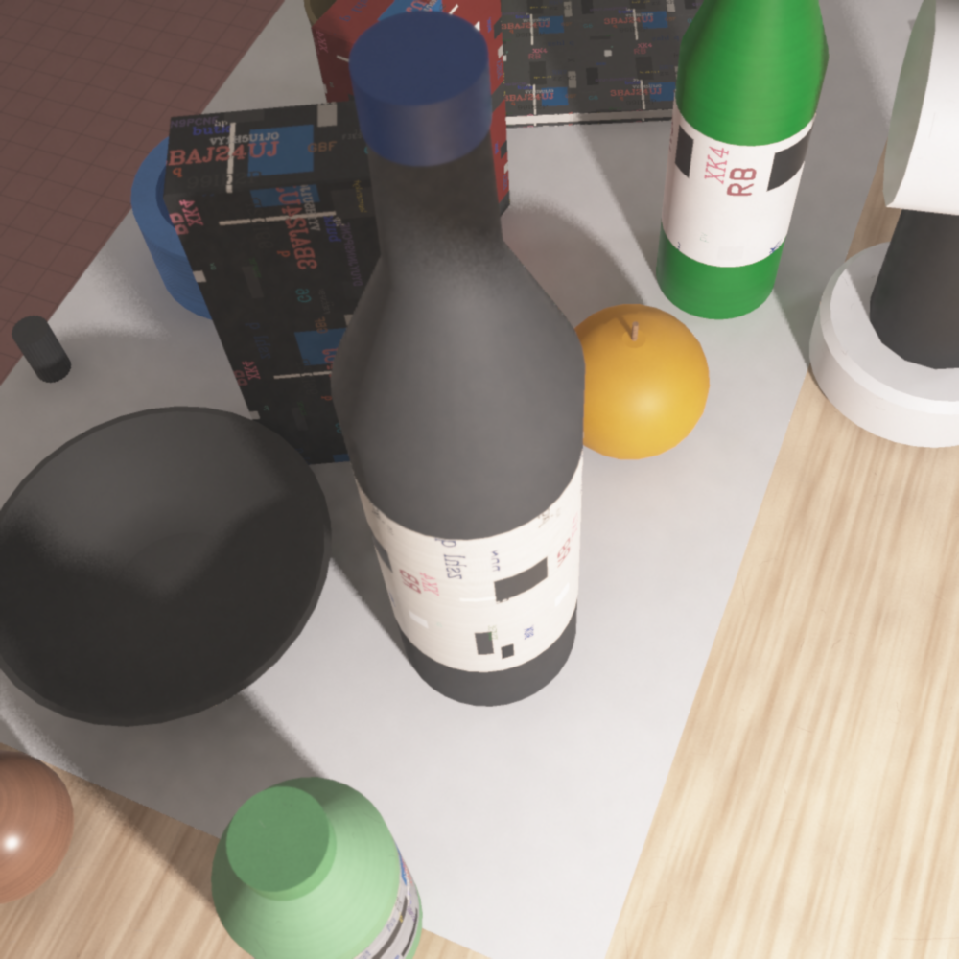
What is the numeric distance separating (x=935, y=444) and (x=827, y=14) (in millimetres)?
302

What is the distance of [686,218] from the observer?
0.539 metres

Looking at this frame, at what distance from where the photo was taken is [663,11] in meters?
0.692

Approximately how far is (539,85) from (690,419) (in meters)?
0.254

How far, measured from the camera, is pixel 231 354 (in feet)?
1.576

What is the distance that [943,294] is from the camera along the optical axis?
485 millimetres

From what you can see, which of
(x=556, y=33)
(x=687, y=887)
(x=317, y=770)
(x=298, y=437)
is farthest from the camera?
(x=556, y=33)

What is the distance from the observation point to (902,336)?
51.8 centimetres

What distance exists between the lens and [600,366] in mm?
503

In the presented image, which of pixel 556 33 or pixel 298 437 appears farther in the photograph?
pixel 556 33

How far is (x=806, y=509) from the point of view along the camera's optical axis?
532mm

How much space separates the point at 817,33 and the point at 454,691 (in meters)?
0.298

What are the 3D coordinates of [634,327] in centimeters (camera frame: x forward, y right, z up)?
(49.6, 6.5, 6.4)

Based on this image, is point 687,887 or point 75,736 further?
point 75,736

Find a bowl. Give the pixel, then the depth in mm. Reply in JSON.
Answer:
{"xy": [158, 565], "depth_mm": 531}

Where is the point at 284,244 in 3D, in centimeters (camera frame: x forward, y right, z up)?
(42.7, -7.0, 8.5)

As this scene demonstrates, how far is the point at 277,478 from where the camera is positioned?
1.715 ft

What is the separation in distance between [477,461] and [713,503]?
233 mm
